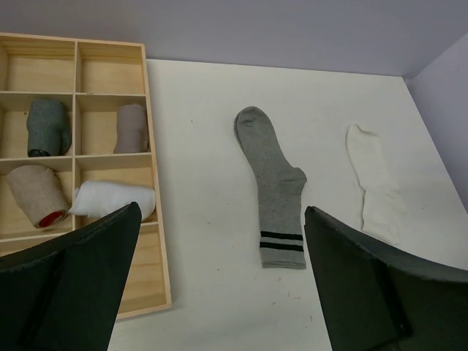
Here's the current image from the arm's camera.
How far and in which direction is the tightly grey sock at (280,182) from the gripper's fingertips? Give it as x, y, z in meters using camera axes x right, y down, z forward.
(0.094, -0.008, 0.380)

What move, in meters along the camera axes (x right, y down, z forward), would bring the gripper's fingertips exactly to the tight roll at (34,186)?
(-0.256, -0.006, 0.226)

